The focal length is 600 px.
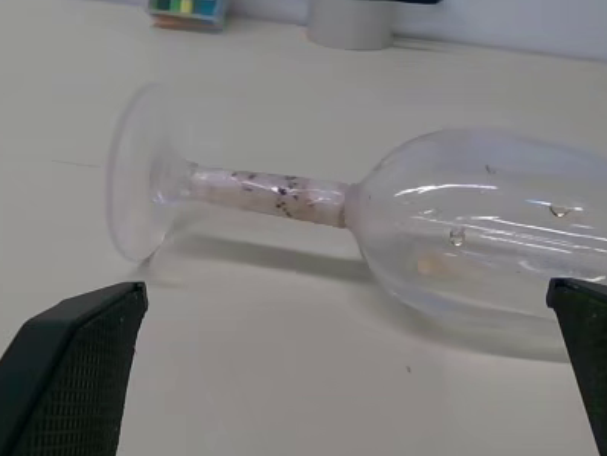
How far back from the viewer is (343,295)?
0.774ft

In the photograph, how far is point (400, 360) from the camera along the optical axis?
0.21 meters

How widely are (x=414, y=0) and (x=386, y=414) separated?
0.48 metres

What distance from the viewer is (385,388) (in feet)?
0.64

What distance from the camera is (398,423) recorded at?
18.3 cm

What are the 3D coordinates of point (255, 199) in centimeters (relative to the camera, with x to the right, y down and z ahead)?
(-1.9, -1.1, 23.3)

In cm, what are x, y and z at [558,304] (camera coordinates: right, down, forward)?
(4.3, 1.3, 10.1)

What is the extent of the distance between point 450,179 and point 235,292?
91 millimetres

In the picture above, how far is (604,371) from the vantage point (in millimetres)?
88

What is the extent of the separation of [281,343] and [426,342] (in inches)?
2.07

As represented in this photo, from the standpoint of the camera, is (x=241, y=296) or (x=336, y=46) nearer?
(x=241, y=296)

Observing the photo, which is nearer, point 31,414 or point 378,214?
point 31,414

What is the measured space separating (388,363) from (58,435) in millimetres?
152

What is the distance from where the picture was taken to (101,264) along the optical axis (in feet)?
0.78

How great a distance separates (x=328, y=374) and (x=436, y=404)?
1.42 inches

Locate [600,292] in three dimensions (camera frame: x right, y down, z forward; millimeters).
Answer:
(45, 10, 92)

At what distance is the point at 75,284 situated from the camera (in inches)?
8.83

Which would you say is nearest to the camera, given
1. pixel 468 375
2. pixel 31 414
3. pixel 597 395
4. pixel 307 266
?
pixel 31 414

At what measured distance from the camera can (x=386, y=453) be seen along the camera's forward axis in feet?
0.56

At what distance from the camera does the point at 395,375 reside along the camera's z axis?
201 mm

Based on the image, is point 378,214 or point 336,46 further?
point 336,46

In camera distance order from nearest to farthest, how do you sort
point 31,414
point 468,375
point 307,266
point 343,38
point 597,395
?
1. point 31,414
2. point 597,395
3. point 468,375
4. point 307,266
5. point 343,38
